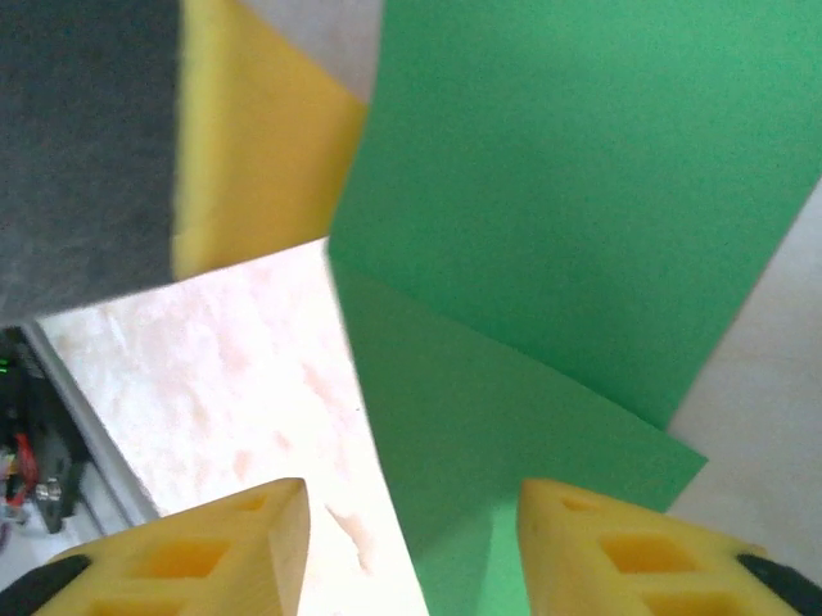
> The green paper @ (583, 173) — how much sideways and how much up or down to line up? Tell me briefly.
Just 1.6 in to the right and 2.0 in up.
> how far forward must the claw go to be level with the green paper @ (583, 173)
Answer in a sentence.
It's 2.0 in.
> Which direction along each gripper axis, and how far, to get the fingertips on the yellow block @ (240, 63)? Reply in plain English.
0.9 in to the left, 2.9 in up and 0.1 in forward, relative to the hand.
